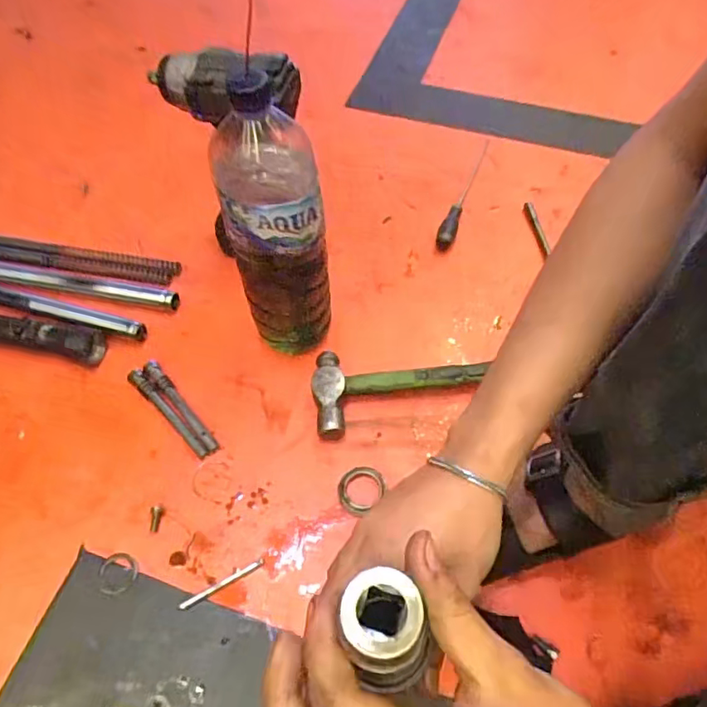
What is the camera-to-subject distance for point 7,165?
923 millimetres

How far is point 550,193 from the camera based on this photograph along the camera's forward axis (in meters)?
0.789

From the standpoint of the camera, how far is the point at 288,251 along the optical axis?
503mm

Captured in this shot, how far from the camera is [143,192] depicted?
86.8cm

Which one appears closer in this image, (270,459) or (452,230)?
(270,459)

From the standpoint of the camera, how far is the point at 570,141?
1005mm

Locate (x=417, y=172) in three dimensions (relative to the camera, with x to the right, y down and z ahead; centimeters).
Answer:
(9.8, -27.6, 83.2)

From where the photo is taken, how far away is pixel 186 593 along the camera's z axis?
515mm

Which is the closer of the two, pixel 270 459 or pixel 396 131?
pixel 270 459

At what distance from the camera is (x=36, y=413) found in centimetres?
63.1

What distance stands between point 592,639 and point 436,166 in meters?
0.647

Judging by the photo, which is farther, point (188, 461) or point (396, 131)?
point (396, 131)

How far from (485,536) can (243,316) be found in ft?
1.449

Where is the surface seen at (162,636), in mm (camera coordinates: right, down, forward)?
(-174, 257, 497)

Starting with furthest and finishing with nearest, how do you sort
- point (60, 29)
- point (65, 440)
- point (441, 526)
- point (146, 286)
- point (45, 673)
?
point (60, 29)
point (146, 286)
point (65, 440)
point (45, 673)
point (441, 526)

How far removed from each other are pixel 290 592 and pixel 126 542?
17.2 cm

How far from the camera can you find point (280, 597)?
507 mm

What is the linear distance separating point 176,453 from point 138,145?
0.539 meters

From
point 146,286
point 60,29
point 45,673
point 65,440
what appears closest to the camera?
point 45,673

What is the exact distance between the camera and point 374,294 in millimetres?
698

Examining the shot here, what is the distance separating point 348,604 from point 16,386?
616mm

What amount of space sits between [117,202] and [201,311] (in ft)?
1.049

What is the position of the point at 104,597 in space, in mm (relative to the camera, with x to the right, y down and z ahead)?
(-235, 230, 518)
